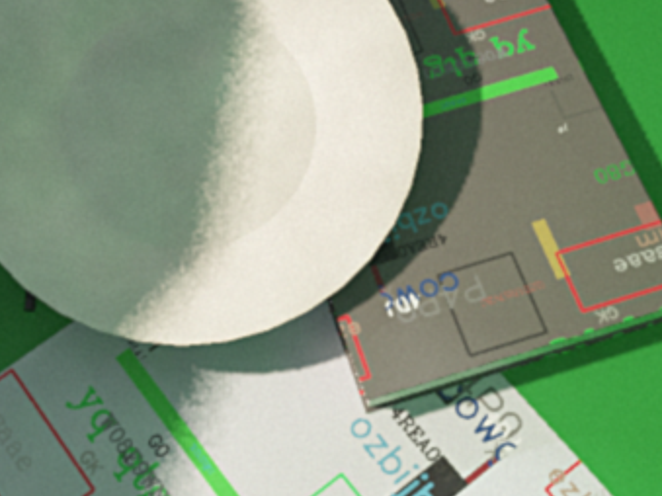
camera-to-plate at (x=184, y=120) distance: 41 cm.
the book at (x=500, y=192) / pixel (x=297, y=200) distance: 8 cm.
the book at (x=500, y=192) depth (from camera): 41 cm.
pixel (x=104, y=260) depth (from camera): 39 cm.
range to pixel (x=297, y=200): 41 cm.
pixel (x=385, y=55) depth from viewpoint: 41 cm.
